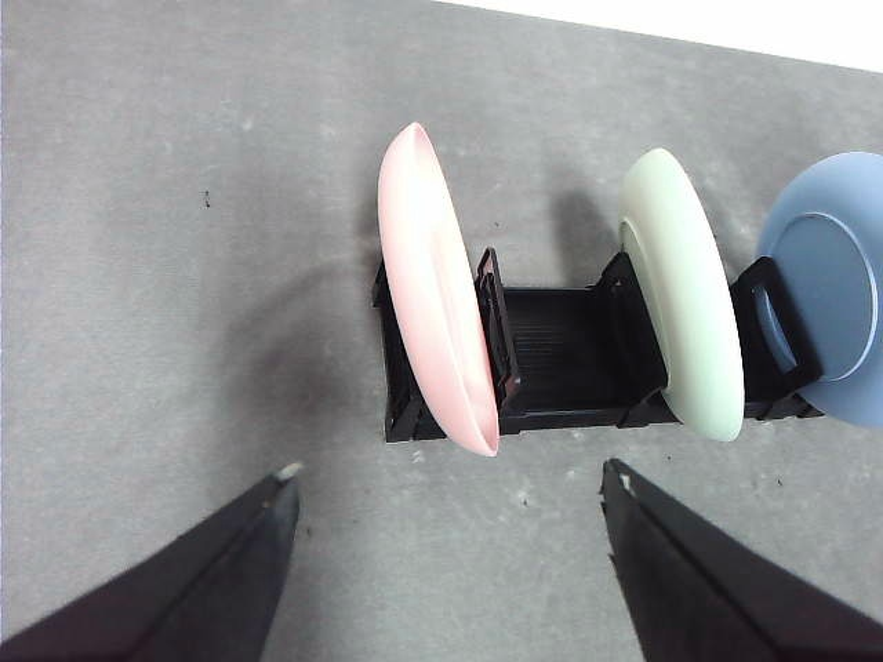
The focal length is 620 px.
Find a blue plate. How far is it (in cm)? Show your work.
Location: (822, 235)
Edges: (820, 162), (820, 410)
Span in the image = 410 - 162 = 248 px
True span ~ 18.2 cm
Depth = focal length * true span / span in the image = 620 * 18.2 / 248 = 45.5 cm
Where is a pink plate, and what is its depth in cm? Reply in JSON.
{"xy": [424, 254], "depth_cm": 28.8}
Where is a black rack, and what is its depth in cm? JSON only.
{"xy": [574, 355], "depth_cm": 49.2}
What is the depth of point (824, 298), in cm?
44.6
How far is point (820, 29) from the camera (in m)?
0.77
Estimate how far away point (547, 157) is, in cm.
60.0
